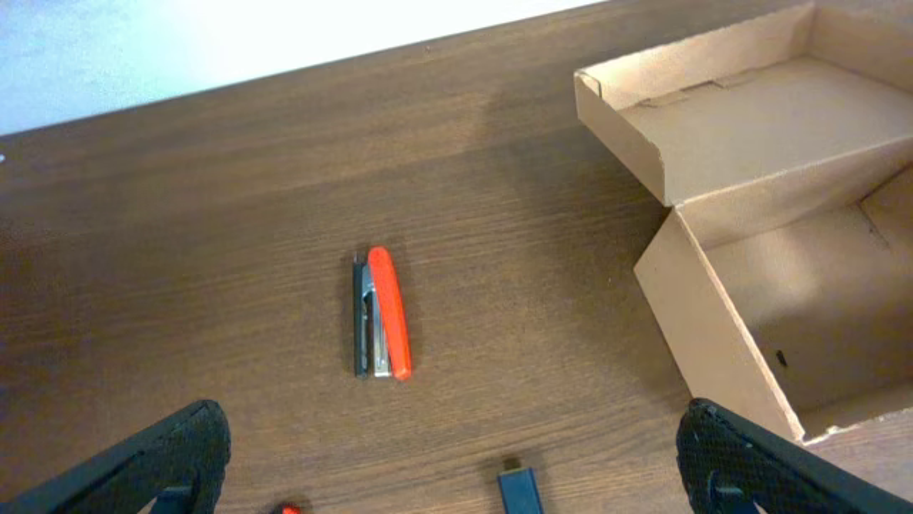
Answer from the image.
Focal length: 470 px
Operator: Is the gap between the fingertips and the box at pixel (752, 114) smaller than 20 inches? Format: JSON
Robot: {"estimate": true}
